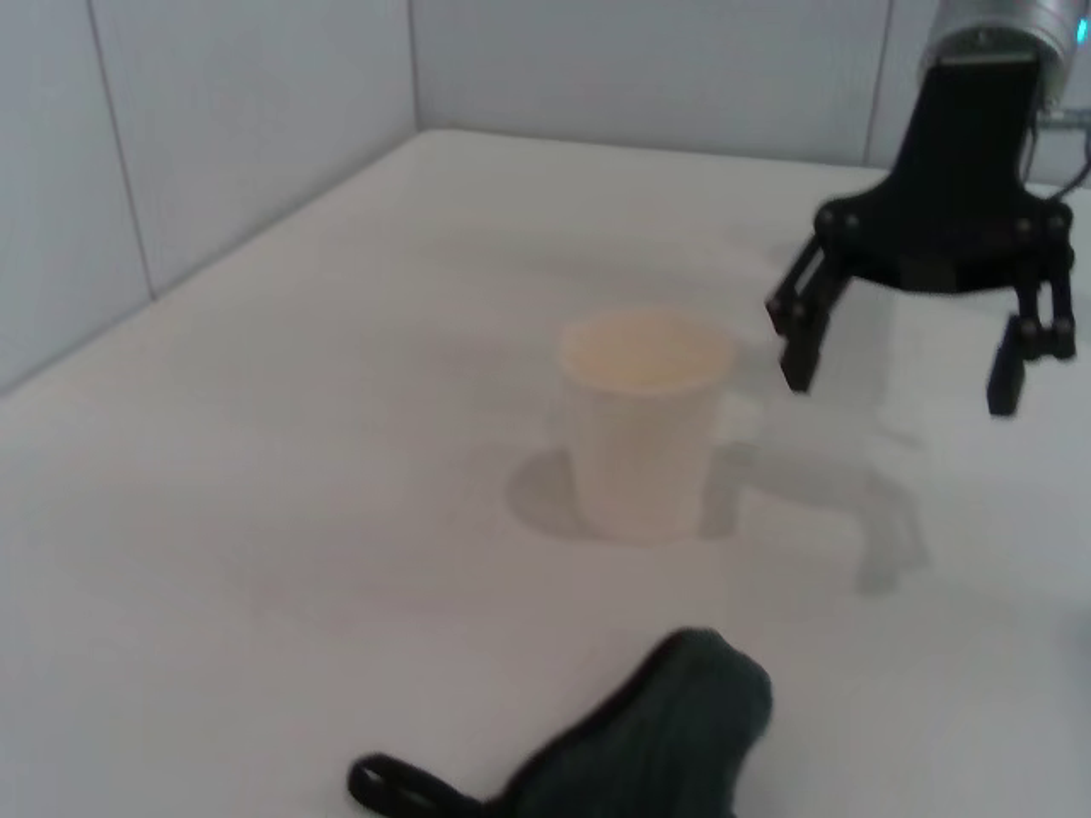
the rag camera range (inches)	13
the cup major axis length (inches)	4
